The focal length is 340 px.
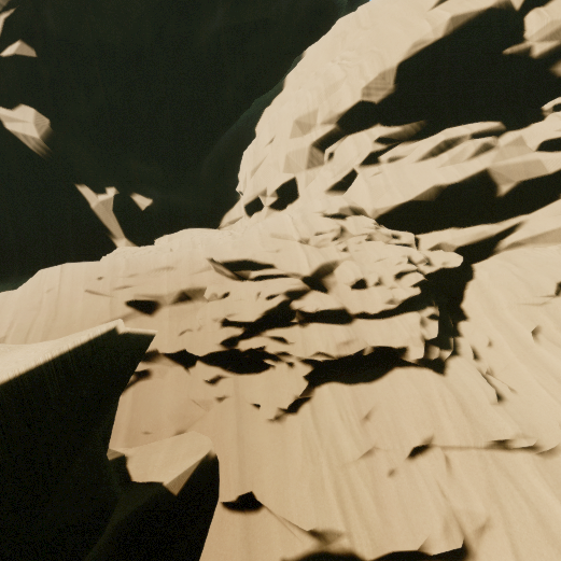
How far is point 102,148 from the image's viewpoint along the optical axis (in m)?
21.3

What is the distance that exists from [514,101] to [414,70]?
445 centimetres

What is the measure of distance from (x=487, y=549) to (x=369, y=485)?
234 centimetres

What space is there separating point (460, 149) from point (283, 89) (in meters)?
11.9

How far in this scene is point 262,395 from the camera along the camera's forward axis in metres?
9.49

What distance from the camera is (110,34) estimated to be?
21.5m

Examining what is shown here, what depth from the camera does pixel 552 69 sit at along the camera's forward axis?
46.8ft

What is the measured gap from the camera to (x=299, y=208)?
47.3 ft

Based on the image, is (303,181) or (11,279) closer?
(303,181)

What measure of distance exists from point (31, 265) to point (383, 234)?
18.8 metres

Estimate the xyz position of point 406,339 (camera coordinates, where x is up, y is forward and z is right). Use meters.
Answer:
(-1.56, 9.45, 3.33)

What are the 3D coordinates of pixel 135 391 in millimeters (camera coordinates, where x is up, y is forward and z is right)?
(-3524, 10848, -4658)

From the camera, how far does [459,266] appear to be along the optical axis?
1300cm

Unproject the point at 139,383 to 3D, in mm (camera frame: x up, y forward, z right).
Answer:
(-3340, 11034, -4598)

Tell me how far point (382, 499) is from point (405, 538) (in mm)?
710

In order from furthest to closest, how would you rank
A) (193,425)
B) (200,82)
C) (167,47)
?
1. (200,82)
2. (167,47)
3. (193,425)

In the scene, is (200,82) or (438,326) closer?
(438,326)

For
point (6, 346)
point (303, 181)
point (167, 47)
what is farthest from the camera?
point (167, 47)

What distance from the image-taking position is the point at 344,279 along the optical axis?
36.3ft

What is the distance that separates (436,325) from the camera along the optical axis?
33.5ft

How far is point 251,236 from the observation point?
12.5m

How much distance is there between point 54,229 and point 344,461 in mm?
18885

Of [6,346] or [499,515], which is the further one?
[499,515]
